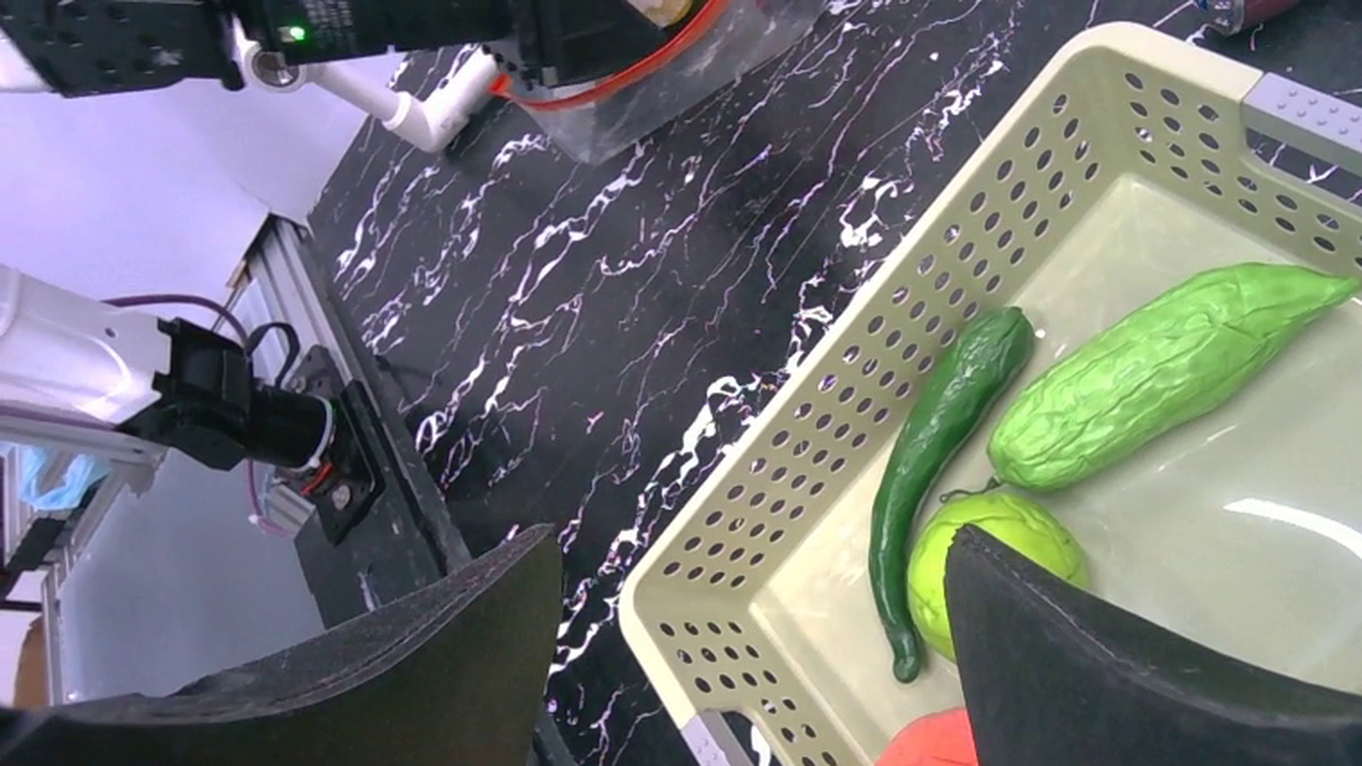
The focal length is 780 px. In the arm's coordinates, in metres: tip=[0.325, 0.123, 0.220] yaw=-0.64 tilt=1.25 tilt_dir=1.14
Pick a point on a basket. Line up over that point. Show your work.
Basket: at (1301, 533)
Going straight down, the gripper lands at: (1025, 617)
Gap right in the picture ≈ 0.098 m
Gap up in the picture ≈ 0.022 m
Picture right, in the arm's axes = (cos(yaw), sin(yaw)) = (cos(-0.64), sin(-0.64)) = (0.802, -0.597)
Picture up, in the arm's axes = (-sin(yaw), cos(yaw)) = (0.597, 0.802)
Move = gap right · picture right + gap up · picture up = 0.098 · (0.802, -0.597) + 0.022 · (0.597, 0.802) = (0.092, -0.041) m
Target = tip + move = (0.325, 0.123) + (0.092, -0.041) = (0.417, 0.082) m
Length of the move = √(0.092² + (-0.041)²) = 0.101 m
Lined up already (within 0.02 m)? 0.101 ≥ 0.02, so no
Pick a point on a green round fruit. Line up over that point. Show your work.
Green round fruit: at (1048, 537)
Going straight down, the gripper lands at: (1025, 617)
Gap right in the picture ≈ 0.023 m
Gap up in the picture ≈ 0.022 m
Picture right, in the arm's axes = (cos(yaw), sin(yaw)) = (cos(-0.64), sin(-0.64)) = (0.802, -0.597)
Picture up, in the arm's axes = (-sin(yaw), cos(yaw)) = (0.597, 0.802)
Move = gap right · picture right + gap up · picture up = 0.023 · (0.802, -0.597) + 0.022 · (0.597, 0.802) = (0.032, 0.004) m
Target = tip + move = (0.325, 0.123) + (0.032, 0.004) = (0.357, 0.127) m
Length of the move = √(0.032² + 0.004²) = 0.032 m
Lined up already (within 0.02 m)? 0.032 ≥ 0.02, so no
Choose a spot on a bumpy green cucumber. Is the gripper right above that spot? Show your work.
Bumpy green cucumber: at (1181, 354)
Going straight down, the gripper lands at: (1025, 617)
Gap right in the picture ≈ 0.073 m
Gap up in the picture ≈ 0.081 m
Picture right, in the arm's axes = (cos(yaw), sin(yaw)) = (cos(-0.64), sin(-0.64)) = (0.802, -0.597)
Picture up, in the arm's axes = (-sin(yaw), cos(yaw)) = (0.597, 0.802)
Move = gap right · picture right + gap up · picture up = 0.073 · (0.802, -0.597) + 0.081 · (0.597, 0.802) = (0.107, 0.021) m
Target = tip + move = (0.325, 0.123) + (0.107, 0.021) = (0.432, 0.144) m
Length of the move = √(0.107² + 0.021²) = 0.109 m
Lined up (within 0.02 m)? 0.109 ≥ 0.02, so no
